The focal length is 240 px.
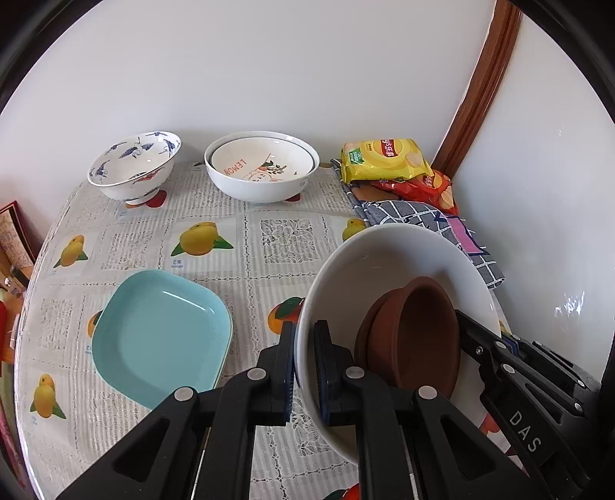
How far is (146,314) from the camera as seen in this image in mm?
223

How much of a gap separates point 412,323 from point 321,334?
0.06 metres

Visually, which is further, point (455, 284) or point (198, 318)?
point (198, 318)

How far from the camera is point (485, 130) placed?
41.6cm

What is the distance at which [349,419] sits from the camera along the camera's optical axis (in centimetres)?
6.5

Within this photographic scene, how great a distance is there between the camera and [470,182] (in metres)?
0.52

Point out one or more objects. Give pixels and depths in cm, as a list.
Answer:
- teal square plate [162,335]: 22.0 cm
- blue-patterned bowl [133,169]: 34.7 cm
- large white bowl [384,254]: 12.5 cm

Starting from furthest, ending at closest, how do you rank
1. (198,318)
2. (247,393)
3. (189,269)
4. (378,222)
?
(378,222)
(189,269)
(198,318)
(247,393)

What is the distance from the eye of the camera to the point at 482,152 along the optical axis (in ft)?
1.47

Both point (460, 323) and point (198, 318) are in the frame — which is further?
point (198, 318)

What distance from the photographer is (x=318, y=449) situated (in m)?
0.19

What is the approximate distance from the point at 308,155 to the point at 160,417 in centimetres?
43.1

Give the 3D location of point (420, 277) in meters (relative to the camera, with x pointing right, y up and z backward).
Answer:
(0.058, -0.005, -0.108)

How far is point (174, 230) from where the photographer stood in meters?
0.31

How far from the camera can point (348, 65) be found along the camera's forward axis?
13.60 inches

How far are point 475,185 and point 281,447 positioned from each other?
28.36 inches

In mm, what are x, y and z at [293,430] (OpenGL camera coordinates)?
(-11, -168, -203)

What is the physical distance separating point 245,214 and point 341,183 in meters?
0.23
